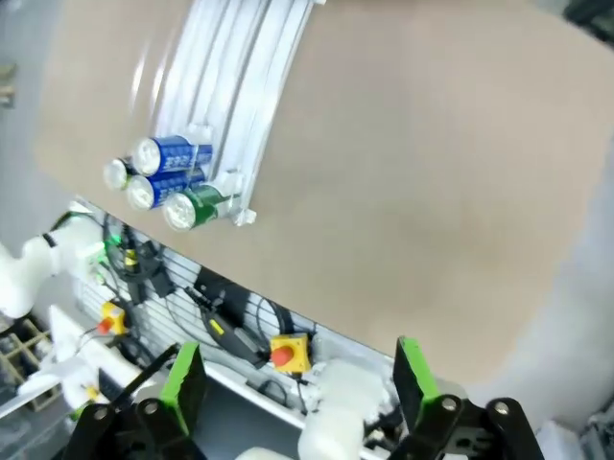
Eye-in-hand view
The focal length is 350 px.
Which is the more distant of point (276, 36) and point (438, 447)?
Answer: point (276, 36)
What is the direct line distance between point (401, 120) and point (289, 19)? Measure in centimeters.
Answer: 22.6
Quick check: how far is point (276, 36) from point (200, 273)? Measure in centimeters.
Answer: 55.6
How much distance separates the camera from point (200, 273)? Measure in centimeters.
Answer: 80.4
